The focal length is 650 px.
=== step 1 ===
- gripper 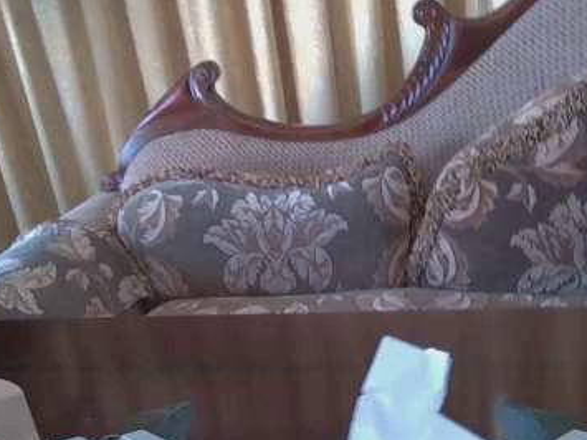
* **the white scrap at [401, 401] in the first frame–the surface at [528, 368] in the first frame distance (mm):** 123
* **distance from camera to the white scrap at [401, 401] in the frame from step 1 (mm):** 280
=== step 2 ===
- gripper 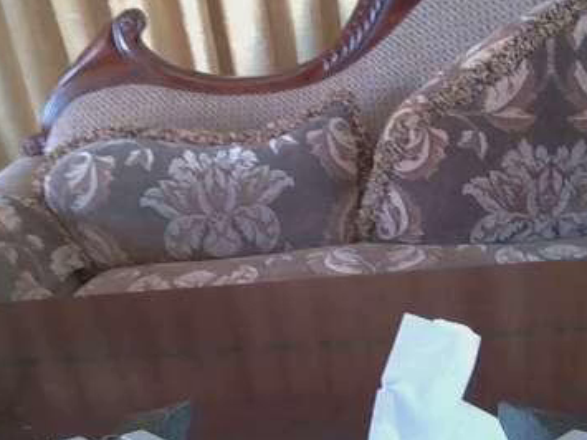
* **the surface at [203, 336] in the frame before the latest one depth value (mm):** 465
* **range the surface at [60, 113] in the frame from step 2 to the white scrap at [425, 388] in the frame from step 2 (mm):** 1557
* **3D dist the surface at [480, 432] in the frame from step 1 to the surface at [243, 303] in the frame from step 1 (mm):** 1103
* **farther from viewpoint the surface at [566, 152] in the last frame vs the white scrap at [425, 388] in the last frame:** surface at [566, 152] in the last frame
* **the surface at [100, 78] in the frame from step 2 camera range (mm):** 1583
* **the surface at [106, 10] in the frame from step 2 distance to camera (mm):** 2093
